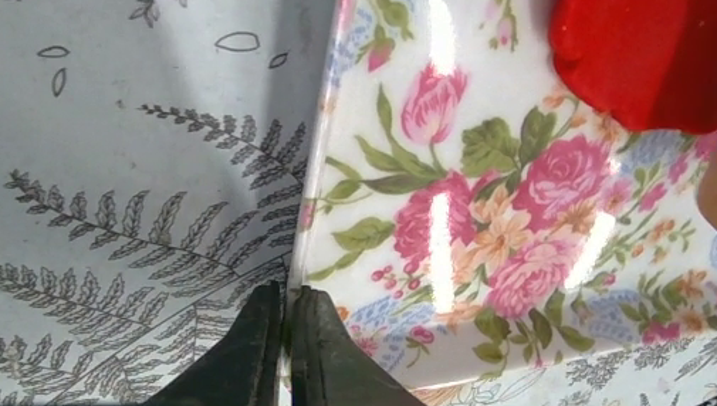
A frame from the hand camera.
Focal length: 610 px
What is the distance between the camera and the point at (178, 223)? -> 132 mm, roughly.
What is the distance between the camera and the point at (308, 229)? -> 147 mm, roughly.
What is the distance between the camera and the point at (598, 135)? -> 173 mm, roughly.
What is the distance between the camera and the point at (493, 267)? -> 184 mm, roughly.
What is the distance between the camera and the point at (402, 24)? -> 129 mm, roughly.
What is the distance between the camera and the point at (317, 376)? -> 88 mm, roughly.
